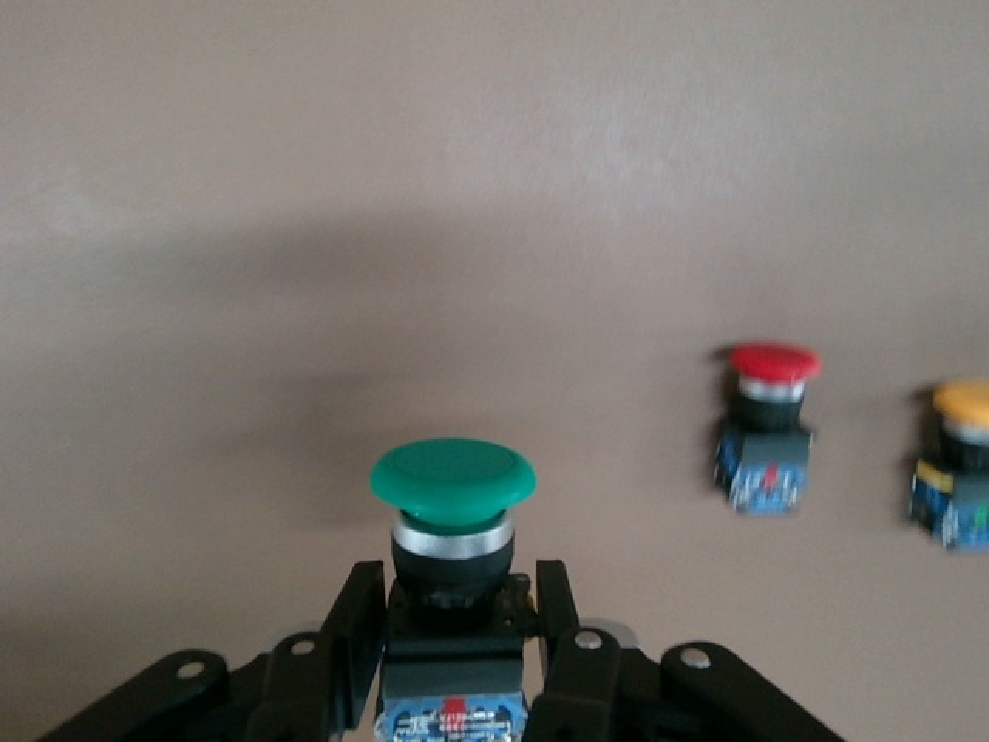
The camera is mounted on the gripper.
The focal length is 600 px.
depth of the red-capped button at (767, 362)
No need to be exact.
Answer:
Depth: 27 cm.
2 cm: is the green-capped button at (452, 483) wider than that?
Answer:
Yes
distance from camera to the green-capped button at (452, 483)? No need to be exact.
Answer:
About 13 cm from the camera.
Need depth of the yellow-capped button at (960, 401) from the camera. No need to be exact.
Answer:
It's 28 cm away.
